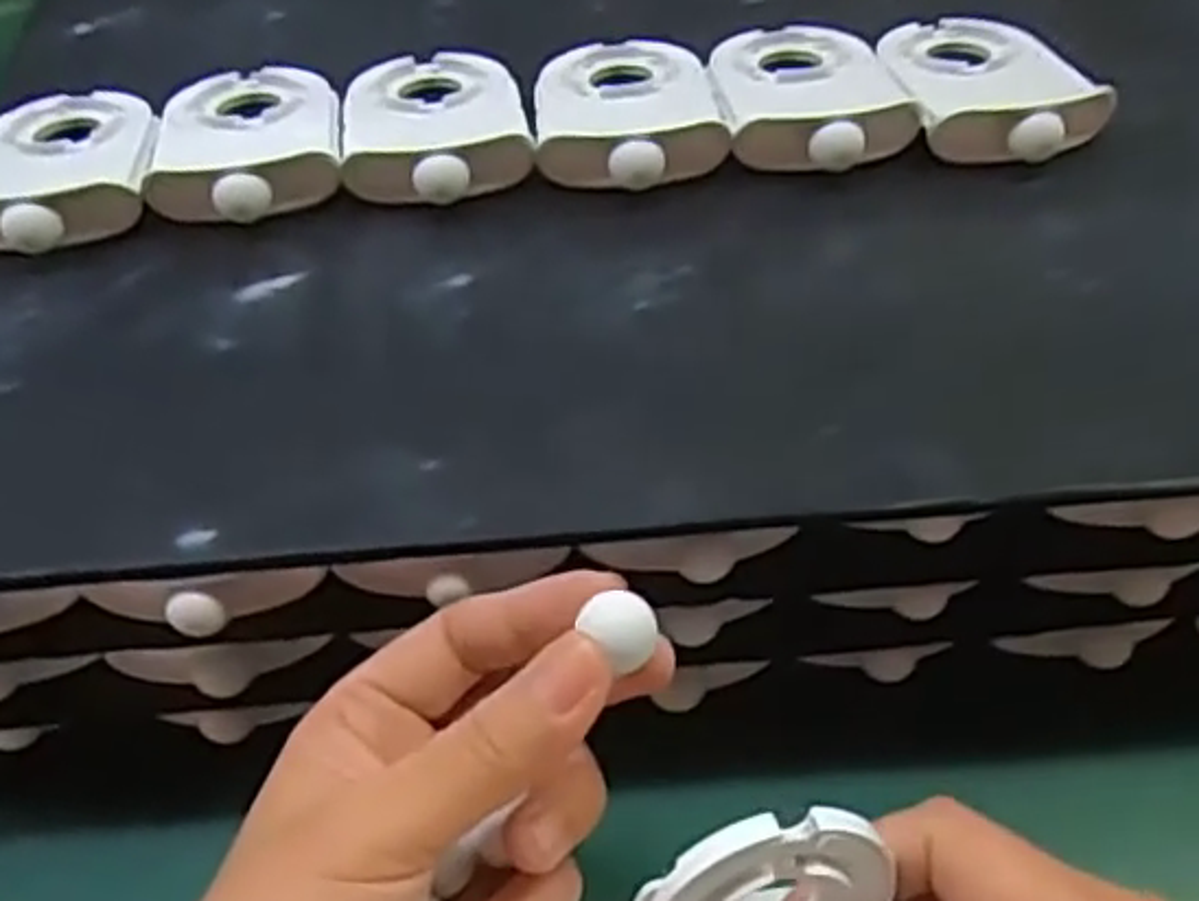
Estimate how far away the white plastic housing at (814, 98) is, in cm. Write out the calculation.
Edges: (719, 100), (912, 100)
Physical size ≈ 6.2 cm
Apparent size = 912 - 719 = 193 px
Focal length ≈ 1240 px
Distance from the camera = focal length * physical size / apparent size = 1240 * 6.2 / 193 = 39.8 cm
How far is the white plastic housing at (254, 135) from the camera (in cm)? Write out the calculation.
Edges: (149, 166), (340, 166)
Physical size ≈ 6.0 cm
Apparent size = 340 - 149 = 191 px
Distance from the camera = focal length * physical size / apparent size = 1240 * 6.0 / 191 = 39.0 cm
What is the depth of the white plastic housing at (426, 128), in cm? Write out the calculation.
Edges: (342, 139), (533, 139)
Physical size ≈ 6.1 cm
Apparent size = 533 - 342 = 191 px
Distance from the camera = focal length * physical size / apparent size = 1240 * 6.1 / 191 = 39.6 cm
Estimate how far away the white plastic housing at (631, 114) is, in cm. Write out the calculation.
Edges: (535, 129), (729, 129)
Physical size ≈ 6.2 cm
Apparent size = 729 - 535 = 194 px
Distance from the camera = focal length * physical size / apparent size = 1240 * 6.2 / 194 = 39.6 cm
